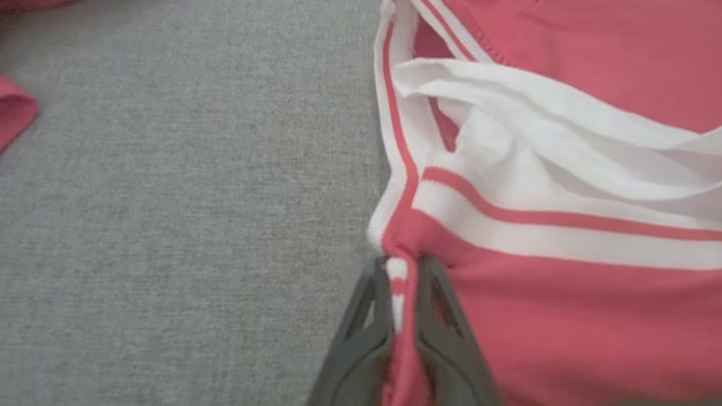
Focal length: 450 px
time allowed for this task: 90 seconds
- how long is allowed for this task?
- 90 seconds
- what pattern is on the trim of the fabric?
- red and white stripes
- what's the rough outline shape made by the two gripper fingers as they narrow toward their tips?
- triangle
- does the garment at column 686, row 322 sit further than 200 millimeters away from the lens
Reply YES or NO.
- NO
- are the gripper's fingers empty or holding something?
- holding some fabric
